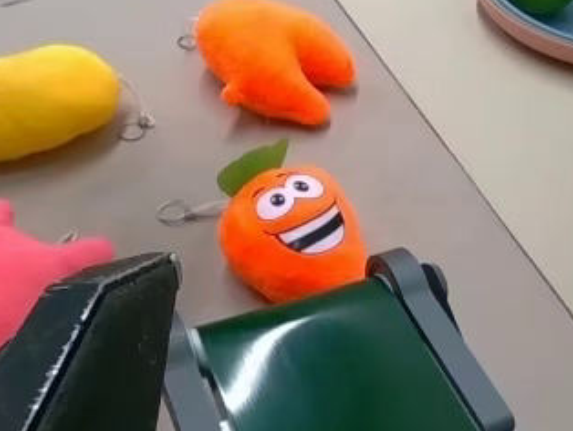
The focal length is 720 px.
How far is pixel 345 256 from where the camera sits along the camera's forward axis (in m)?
0.347

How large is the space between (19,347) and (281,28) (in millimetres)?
422

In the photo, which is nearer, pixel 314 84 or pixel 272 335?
pixel 272 335

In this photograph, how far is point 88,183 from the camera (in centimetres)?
41.7

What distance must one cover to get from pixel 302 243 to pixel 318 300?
5.7cm

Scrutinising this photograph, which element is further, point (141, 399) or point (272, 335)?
point (272, 335)

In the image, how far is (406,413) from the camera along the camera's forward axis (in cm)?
25.0

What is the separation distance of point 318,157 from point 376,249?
8.0 cm

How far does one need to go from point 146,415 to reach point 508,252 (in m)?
0.341

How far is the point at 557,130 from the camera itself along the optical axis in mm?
482

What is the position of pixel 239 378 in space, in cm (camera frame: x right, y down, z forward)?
(-1.6, 5.8, 25.7)

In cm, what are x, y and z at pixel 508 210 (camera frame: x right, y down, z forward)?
(13.3, -0.3, 42.1)

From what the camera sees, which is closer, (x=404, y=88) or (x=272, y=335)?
(x=272, y=335)

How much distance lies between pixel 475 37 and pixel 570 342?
0.295 m

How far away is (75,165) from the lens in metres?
0.428

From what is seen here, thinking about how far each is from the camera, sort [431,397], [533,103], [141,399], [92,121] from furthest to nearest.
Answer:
[533,103], [92,121], [431,397], [141,399]

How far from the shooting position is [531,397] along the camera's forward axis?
1.083ft

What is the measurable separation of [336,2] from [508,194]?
244mm

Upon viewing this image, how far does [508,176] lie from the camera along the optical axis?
0.444 metres

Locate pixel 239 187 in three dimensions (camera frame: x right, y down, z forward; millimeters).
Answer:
(-23, -14, 375)

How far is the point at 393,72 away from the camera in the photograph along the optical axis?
0.521 metres

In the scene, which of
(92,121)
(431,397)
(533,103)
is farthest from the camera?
(533,103)

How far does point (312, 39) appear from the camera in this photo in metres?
0.477
